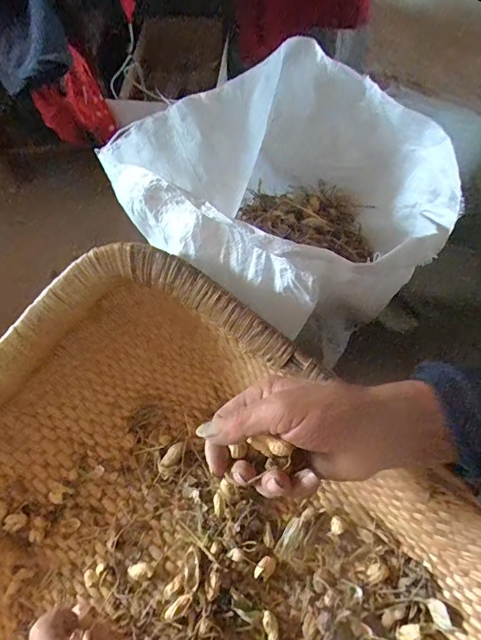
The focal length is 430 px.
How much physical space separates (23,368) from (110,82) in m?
0.783

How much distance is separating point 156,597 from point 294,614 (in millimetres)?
131

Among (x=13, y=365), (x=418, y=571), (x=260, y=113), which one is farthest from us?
(x=260, y=113)

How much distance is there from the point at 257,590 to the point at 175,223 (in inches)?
13.81

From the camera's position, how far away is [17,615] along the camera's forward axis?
1.334 feet

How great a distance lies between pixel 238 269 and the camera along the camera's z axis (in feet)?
1.286

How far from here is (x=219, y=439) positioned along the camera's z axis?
11.59 inches

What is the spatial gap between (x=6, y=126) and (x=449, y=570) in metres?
1.172

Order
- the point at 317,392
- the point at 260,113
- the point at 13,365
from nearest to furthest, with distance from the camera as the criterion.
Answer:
the point at 317,392
the point at 13,365
the point at 260,113

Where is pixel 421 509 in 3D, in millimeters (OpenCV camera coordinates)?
(155, 163, 366)

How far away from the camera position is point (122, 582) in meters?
0.413

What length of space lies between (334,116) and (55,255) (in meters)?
0.894

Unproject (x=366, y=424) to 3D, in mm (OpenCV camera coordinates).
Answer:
(82, 68, 278)

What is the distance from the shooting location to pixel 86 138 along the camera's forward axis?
958mm

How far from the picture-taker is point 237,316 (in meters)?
0.381

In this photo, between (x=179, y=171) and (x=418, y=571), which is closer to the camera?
(x=418, y=571)

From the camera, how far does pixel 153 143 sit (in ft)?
1.535

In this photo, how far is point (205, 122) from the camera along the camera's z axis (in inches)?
18.75

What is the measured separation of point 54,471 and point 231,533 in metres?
0.205

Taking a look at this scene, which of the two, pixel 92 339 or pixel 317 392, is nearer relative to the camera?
pixel 317 392

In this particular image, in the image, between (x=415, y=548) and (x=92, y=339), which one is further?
(x=92, y=339)

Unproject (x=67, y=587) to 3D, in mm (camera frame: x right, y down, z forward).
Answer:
(-169, 262, 417)

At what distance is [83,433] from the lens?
474 mm
